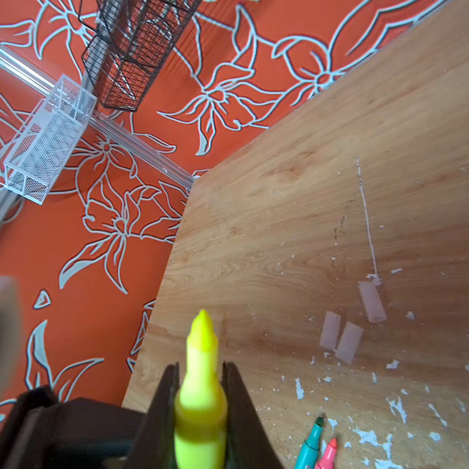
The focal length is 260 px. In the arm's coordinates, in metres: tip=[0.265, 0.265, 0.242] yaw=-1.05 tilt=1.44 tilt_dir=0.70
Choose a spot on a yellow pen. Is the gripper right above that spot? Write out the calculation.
Yellow pen: at (200, 406)
Going straight down, the gripper lands at: (198, 377)
Offset right in the picture ≈ 0.017 m
Offset up in the picture ≈ -0.015 m
Picture right, in the arm's axes = (cos(yaw), sin(yaw)) = (cos(-1.05), sin(-1.05)) = (0.498, -0.867)
Picture up, in the arm's axes = (-sin(yaw), cos(yaw)) = (0.867, 0.498)
Move = offset right × picture right + offset up × picture up = 0.017 × (0.498, -0.867) + (-0.015) × (0.867, 0.498) = (-0.005, -0.022) m
New position = tip + move = (0.265, 0.265) + (-0.005, -0.022) = (0.260, 0.243) m
Distance to move = √((-0.005)² + (-0.022)²) = 0.023 m
Lined up (within 0.02 m)? 0.023 ≥ 0.02, so no
